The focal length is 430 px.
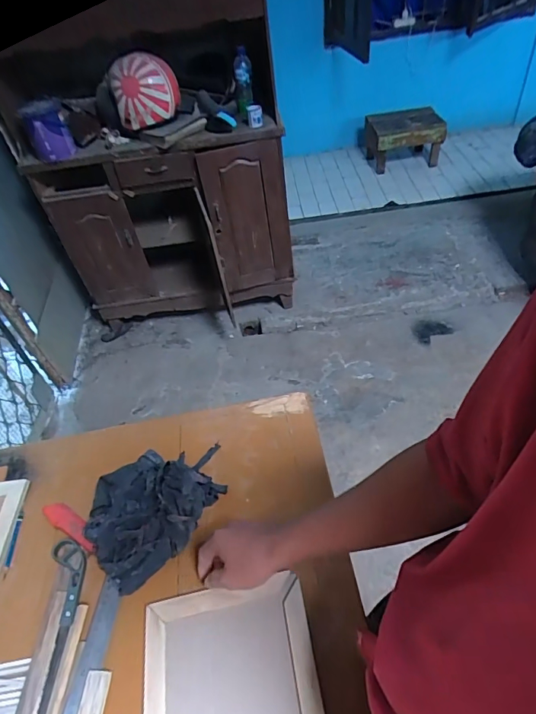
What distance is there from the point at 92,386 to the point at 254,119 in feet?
4.153

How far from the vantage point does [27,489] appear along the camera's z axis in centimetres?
74.3

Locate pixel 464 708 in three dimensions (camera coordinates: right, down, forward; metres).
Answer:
(0.121, 0.217, 0.268)

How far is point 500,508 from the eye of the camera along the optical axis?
28.4cm

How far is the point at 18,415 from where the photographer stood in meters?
1.704

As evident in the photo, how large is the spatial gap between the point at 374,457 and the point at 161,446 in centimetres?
105.3

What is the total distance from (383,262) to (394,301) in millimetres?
295

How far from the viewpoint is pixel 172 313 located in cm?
215.7

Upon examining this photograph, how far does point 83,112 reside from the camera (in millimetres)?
1542

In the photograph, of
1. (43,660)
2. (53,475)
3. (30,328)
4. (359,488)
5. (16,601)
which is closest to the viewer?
(359,488)

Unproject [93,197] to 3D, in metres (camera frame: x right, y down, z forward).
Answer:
(-0.652, -0.595, 1.622)

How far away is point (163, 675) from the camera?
1.760 feet

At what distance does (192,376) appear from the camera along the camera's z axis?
1.974 meters

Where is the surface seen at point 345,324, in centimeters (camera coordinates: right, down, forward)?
(37.5, -15.7, 210.7)

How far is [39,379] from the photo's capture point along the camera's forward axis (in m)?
1.814

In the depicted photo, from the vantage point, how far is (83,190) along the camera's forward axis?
62.88 inches

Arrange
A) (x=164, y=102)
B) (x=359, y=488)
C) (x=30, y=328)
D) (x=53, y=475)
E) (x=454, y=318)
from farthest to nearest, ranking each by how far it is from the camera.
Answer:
(x=454, y=318) → (x=30, y=328) → (x=164, y=102) → (x=53, y=475) → (x=359, y=488)

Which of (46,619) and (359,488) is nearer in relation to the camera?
(359,488)

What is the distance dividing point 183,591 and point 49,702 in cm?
18.7

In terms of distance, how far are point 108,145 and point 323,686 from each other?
1.644m

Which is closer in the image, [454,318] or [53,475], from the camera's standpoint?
[53,475]

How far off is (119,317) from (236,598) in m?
1.768

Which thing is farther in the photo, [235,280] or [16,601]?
[235,280]
